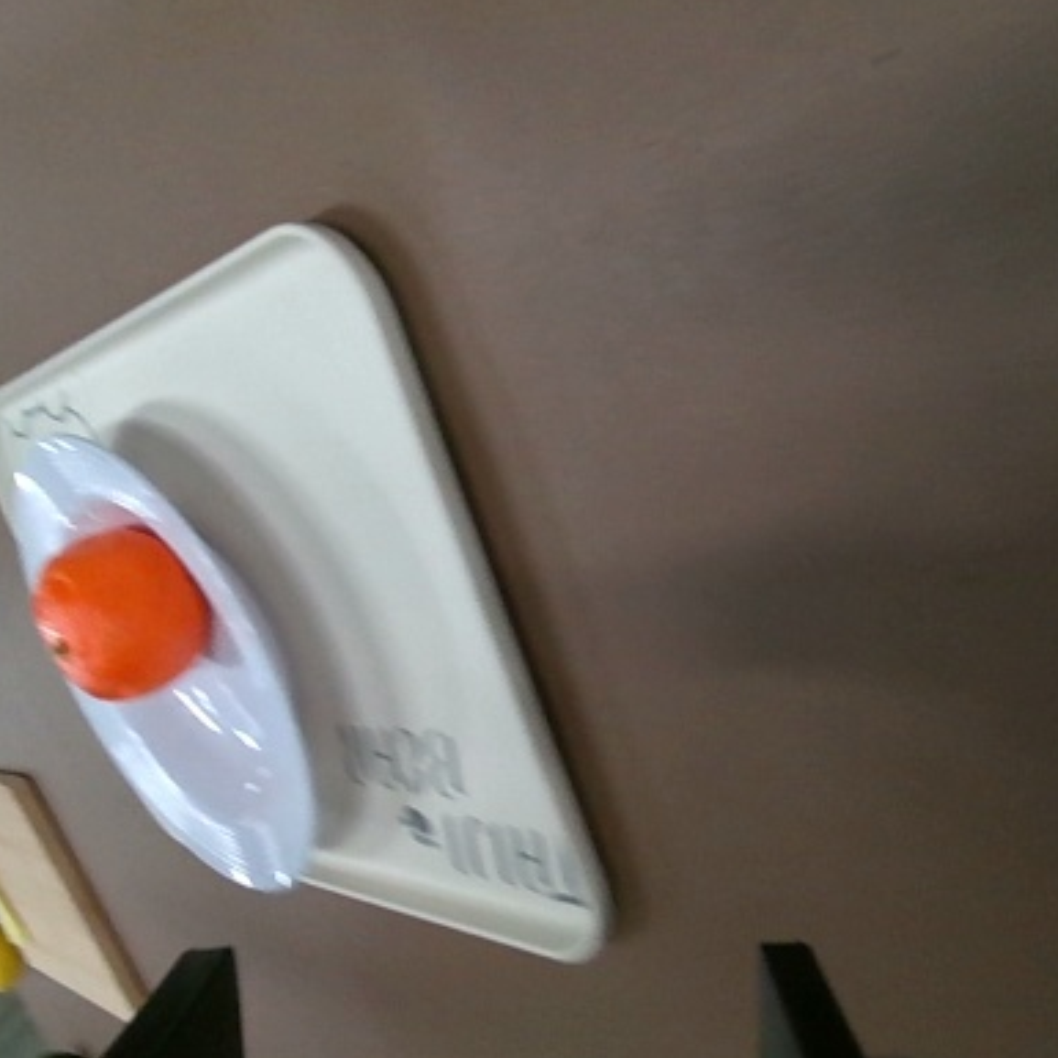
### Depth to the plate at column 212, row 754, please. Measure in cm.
Looks like 53.4 centimetres.

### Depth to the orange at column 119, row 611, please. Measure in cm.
Looks like 44.3 centimetres.

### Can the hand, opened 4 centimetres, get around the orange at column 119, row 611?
Nope.

